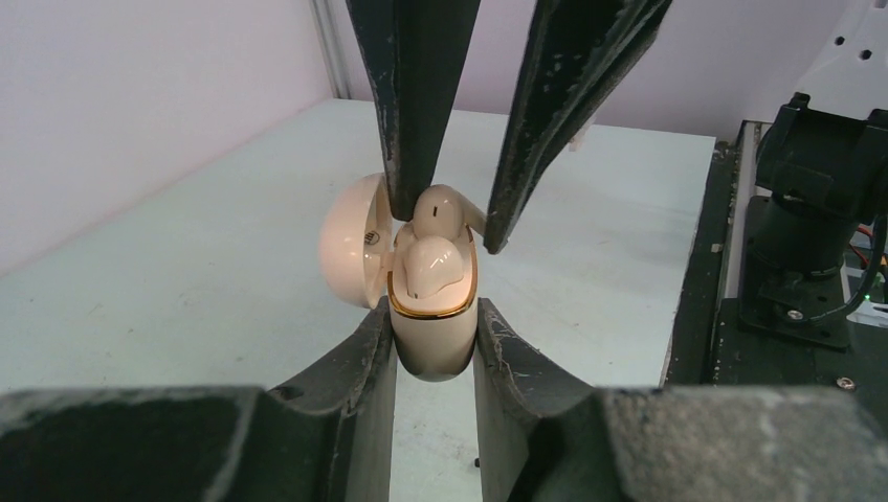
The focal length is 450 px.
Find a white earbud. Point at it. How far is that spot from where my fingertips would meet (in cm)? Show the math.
Where the fingertips would meet: pixel (439, 305), depth ≈ 14.9 cm
White earbud: pixel (433, 258), depth ≈ 10.9 cm
Forward = object depth - fingertip depth = 10.9 - 14.9 = -4.0 cm
Right of the fingertips ≈ -0.1 cm
Down from the fingertips ≈ -1.6 cm
Distance = √(forward² + right² + down²) = √((-4.0)² + (-0.1)² + (-1.6)²) = 4.3 cm
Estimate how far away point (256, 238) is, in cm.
53.9
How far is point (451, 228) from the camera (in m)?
0.124
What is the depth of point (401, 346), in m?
0.112
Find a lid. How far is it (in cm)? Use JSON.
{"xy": [356, 230], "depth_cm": 10.4}
